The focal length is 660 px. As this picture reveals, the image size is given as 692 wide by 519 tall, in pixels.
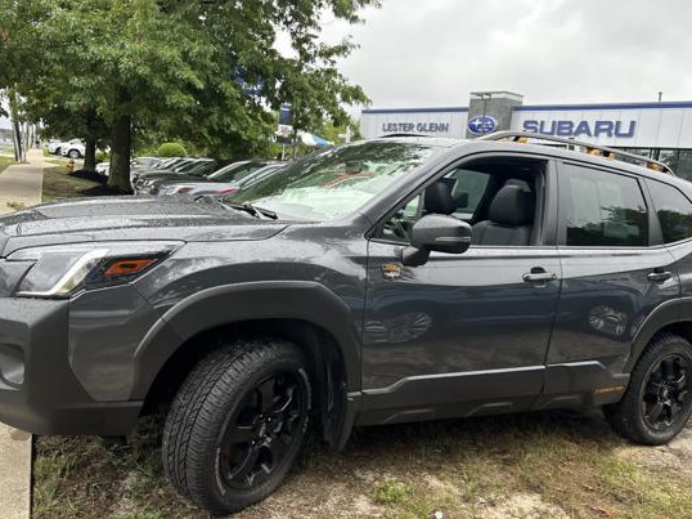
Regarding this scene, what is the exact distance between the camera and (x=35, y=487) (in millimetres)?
2985

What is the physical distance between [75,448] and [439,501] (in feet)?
6.04

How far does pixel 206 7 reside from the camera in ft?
52.2

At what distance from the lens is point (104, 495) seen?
2963mm

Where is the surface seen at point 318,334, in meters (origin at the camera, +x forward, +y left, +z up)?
(2.93, 0.12, -0.33)

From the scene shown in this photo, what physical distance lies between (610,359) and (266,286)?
7.00 ft

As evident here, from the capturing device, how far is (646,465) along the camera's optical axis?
12.6ft

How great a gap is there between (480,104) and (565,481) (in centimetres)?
2534

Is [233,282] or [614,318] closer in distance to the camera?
[233,282]

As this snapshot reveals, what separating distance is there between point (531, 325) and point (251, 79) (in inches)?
568

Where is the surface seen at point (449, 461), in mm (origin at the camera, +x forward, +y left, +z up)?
(3590, -565, -1102)

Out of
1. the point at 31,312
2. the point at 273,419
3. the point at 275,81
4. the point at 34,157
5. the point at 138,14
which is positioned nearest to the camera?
the point at 31,312

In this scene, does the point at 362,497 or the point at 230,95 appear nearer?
the point at 362,497

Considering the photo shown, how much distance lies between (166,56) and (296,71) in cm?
442

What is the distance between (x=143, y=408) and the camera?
273cm

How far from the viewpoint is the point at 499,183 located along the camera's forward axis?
4.03 meters

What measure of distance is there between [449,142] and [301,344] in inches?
52.2

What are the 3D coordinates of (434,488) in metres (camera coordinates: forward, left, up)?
(3.28, -0.44, -1.14)

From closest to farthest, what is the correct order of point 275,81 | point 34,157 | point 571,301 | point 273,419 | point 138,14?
1. point 273,419
2. point 571,301
3. point 138,14
4. point 275,81
5. point 34,157

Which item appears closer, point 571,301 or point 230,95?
point 571,301

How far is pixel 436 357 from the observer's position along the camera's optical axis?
3103 mm

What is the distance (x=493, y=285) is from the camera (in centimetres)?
323

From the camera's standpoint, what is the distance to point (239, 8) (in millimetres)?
16198
